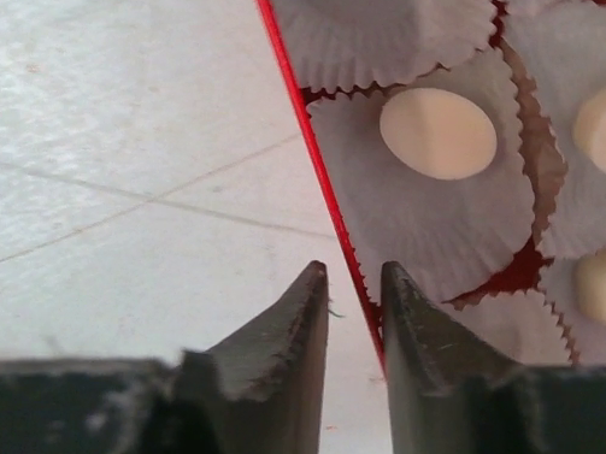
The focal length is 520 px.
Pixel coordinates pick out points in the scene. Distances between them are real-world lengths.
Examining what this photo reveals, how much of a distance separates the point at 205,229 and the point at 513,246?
114 mm

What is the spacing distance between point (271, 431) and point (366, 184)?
11.5cm

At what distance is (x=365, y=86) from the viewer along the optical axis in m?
0.171

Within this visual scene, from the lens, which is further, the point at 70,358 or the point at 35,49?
the point at 70,358

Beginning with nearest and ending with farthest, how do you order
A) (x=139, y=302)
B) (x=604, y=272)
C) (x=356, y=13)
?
(x=356, y=13)
(x=604, y=272)
(x=139, y=302)

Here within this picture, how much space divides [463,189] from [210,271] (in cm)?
9.9

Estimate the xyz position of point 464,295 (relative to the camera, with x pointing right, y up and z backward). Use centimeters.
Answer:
(6.1, -2.6, -19.2)

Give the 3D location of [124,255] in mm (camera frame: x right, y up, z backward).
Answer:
(-65, -10, -198)

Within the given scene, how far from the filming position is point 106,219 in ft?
0.629

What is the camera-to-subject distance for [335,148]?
7.06 inches

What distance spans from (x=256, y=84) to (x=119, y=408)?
0.148m

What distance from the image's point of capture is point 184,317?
0.209 m

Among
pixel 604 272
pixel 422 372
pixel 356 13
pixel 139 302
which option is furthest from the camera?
pixel 139 302

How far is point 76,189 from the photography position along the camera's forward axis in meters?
0.187

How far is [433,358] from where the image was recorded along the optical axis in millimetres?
79

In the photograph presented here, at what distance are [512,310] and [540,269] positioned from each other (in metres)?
0.019

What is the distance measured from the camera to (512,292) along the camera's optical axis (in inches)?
7.53

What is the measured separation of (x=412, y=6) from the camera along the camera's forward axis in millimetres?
161

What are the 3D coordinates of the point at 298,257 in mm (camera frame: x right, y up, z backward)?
(-1, -11, -200)

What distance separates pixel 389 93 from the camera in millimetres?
171

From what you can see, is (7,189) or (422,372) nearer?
(422,372)

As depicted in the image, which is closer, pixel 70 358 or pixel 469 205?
pixel 469 205

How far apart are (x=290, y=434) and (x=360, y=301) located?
0.354 feet
